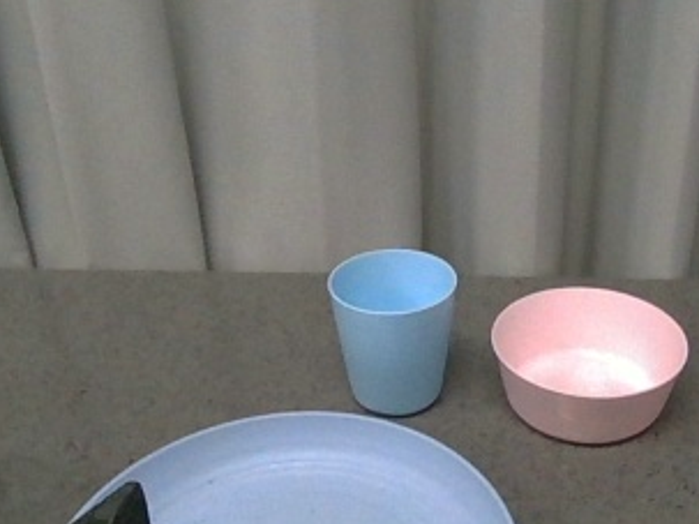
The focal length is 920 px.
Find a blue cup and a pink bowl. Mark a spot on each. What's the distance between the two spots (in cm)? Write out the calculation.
Blue cup: at (391, 294), depth: about 58.7 cm
Pink bowl: at (589, 358), depth: about 61.2 cm
Offset across the image: about 13.7 cm
Depth offset = 61.2 - 58.7 = 2.5 cm
Total distance = sqrt(offset across the image^2 + depth offset^2) = sqrt(13.7^2 + 2.5^2) = 13.9 cm
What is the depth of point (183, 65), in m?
0.67
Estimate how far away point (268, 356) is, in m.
0.63
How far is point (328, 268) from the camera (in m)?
0.73
